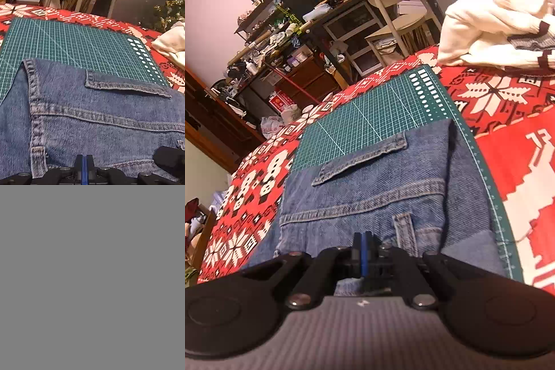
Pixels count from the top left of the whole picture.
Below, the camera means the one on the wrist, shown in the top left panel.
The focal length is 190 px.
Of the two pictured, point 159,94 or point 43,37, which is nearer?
point 159,94

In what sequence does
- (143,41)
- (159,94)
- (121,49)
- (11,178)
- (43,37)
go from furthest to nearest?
(143,41) > (121,49) > (43,37) > (159,94) > (11,178)

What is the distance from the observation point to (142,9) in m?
1.694

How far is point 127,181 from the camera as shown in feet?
0.284

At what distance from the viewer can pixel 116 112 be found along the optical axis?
0.198 meters

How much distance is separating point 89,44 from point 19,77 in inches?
6.95

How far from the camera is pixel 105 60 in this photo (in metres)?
0.326

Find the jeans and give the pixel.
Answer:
(84, 117)

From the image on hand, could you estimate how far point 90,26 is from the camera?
16.63 inches

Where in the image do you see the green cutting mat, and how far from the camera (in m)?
[74, 41], 0.343 m

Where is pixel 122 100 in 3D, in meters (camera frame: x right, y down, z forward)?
(0.034, 0.009, 0.216)

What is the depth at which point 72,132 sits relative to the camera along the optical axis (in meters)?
0.165

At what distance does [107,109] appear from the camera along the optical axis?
19.6cm

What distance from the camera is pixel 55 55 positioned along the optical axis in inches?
11.57

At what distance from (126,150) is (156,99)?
9.3 cm

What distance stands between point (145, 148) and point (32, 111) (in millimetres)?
116

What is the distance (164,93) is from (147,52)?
0.191 meters

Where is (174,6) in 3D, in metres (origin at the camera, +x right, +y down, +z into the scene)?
(0.713, -0.772, 1.425)

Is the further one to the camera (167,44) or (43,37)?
(167,44)
